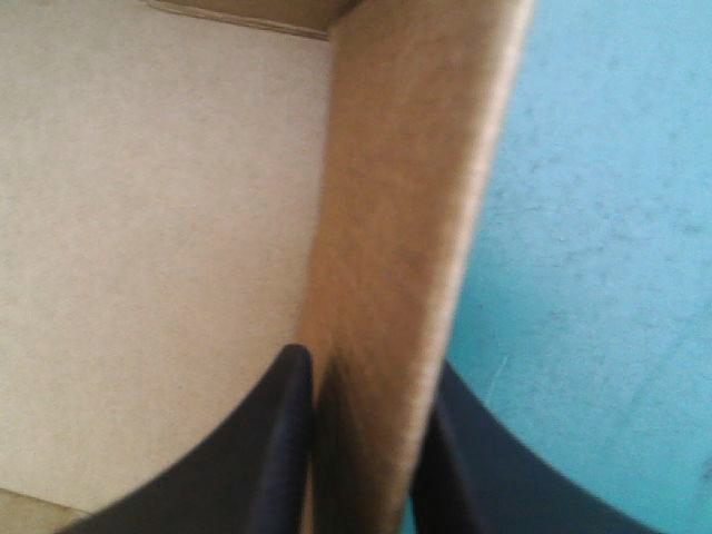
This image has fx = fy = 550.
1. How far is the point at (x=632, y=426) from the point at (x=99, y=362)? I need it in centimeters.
18 centimeters
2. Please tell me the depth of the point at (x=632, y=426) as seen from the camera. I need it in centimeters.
18 centimeters
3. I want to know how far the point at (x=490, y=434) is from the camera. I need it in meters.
0.08 meters
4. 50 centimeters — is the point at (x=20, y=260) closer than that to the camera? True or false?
true
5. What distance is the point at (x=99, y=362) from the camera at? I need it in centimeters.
19 centimeters
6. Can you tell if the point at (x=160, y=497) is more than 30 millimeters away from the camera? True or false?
true
